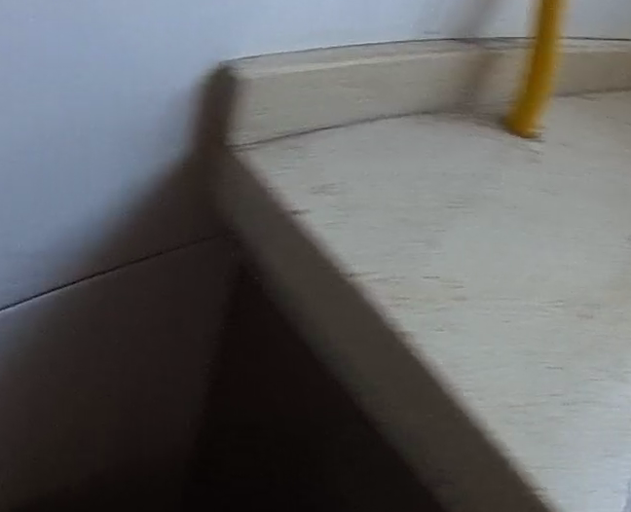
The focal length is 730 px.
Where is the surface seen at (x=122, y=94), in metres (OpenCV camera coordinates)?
(-0.083, -0.072, 0.306)

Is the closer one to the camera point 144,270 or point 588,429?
point 588,429

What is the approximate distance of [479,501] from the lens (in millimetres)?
267

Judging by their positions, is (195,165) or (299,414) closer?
(195,165)

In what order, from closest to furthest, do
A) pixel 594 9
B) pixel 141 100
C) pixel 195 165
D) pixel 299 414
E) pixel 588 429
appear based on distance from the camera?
pixel 588 429 < pixel 141 100 < pixel 195 165 < pixel 299 414 < pixel 594 9

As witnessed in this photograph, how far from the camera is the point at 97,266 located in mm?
366

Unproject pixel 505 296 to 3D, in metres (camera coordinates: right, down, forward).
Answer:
(0.084, 0.017, 0.316)

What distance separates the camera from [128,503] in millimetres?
547

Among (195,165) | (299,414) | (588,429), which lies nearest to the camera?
(588,429)

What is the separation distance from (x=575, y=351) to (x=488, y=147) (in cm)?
15.0

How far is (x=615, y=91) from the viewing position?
0.538 metres

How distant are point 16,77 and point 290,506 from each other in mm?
317

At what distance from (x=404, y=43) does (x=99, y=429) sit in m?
0.305

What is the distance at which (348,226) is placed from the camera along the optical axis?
1.066ft

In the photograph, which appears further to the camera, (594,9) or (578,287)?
(594,9)

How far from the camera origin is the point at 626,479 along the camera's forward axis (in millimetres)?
257

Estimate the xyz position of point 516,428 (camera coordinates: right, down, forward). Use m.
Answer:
(0.076, 0.064, 0.262)

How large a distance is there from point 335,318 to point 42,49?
0.549 feet

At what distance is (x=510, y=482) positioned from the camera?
9.87 inches

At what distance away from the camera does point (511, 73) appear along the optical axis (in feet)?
1.445

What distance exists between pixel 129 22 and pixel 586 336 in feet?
0.785

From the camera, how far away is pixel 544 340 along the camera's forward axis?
0.993ft

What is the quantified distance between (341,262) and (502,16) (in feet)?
0.706
